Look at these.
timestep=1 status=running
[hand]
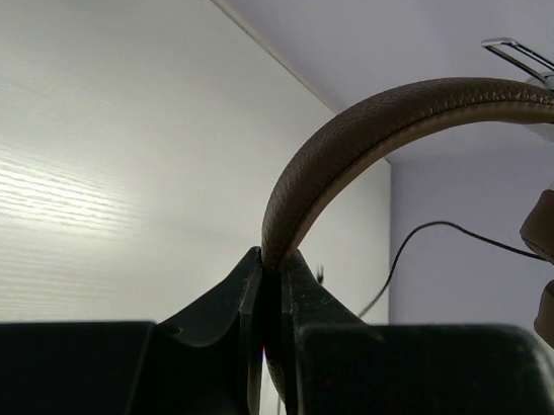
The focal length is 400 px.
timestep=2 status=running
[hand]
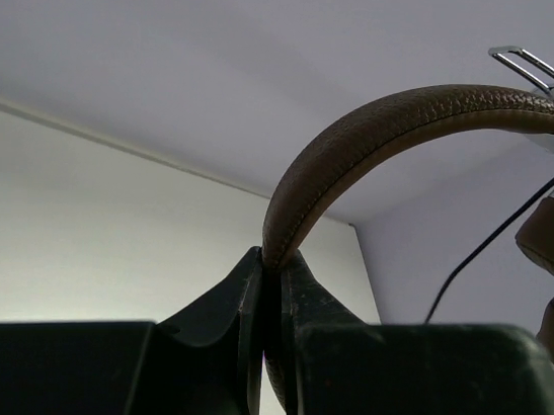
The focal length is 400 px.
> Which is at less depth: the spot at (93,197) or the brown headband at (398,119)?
The brown headband at (398,119)
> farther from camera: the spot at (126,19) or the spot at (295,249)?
The spot at (126,19)
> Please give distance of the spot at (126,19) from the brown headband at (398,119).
44.4 cm
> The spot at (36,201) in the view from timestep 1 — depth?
30.3 cm
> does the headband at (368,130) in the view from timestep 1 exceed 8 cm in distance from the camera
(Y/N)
Y
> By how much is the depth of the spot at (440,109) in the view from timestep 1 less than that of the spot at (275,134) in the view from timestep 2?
56.9 cm
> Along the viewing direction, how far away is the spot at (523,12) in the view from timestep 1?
47.4 cm
